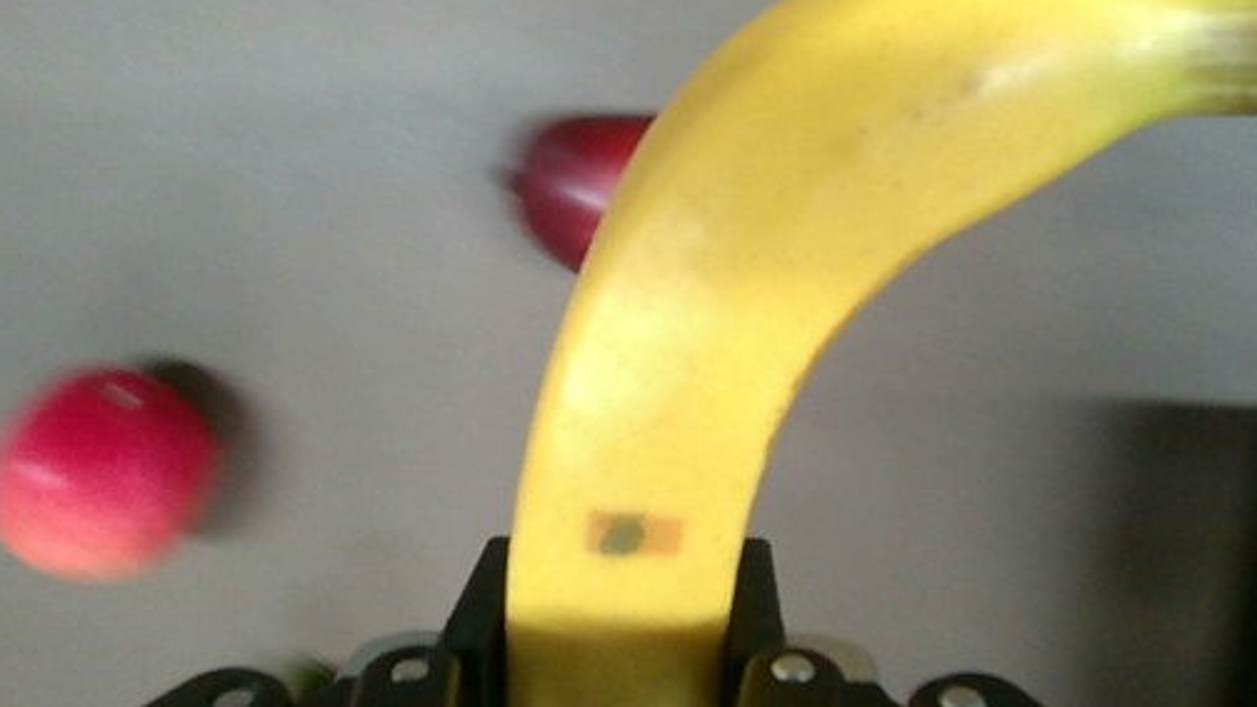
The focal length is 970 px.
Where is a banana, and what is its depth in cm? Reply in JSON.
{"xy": [953, 73], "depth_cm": 10.8}
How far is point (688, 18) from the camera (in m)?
0.370
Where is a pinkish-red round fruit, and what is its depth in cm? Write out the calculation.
Pixel: (96, 480)
Edges: (27, 405), (170, 548)
Apparent size = sqrt((170 - 27)^2 + (548 - 405)^2) = 202 px
True size ≈ 7.5 cm
Distance from the camera = focal length * true size / apparent size = 970 * 7.5 / 202 = 36.0 cm
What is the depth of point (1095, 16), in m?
0.110
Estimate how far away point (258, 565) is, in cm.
41.8
